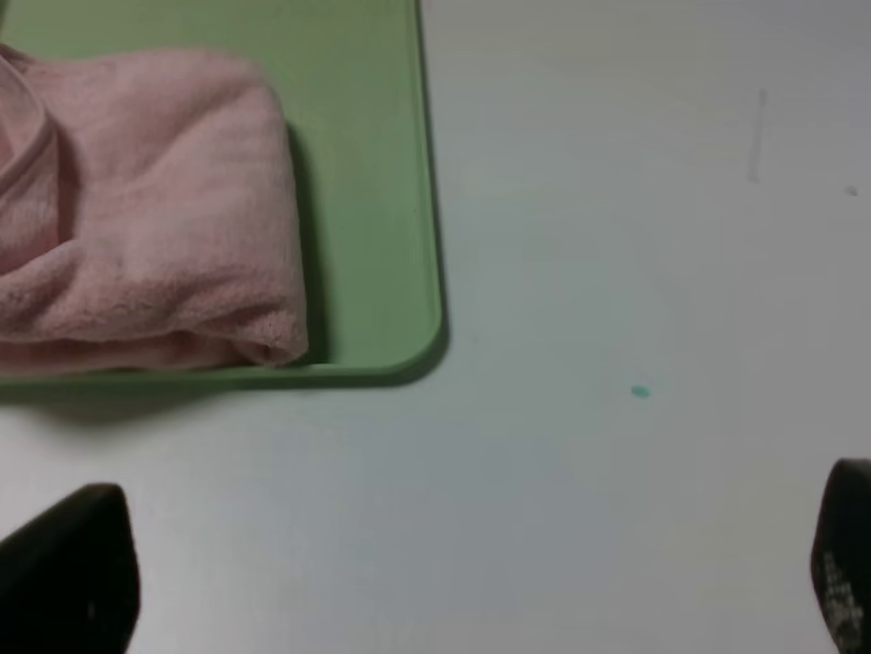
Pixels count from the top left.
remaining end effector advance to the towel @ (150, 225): 26.1 cm.
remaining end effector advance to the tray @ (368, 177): 37.3 cm.
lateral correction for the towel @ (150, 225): Left.
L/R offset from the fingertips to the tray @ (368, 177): 4.4 cm to the left.
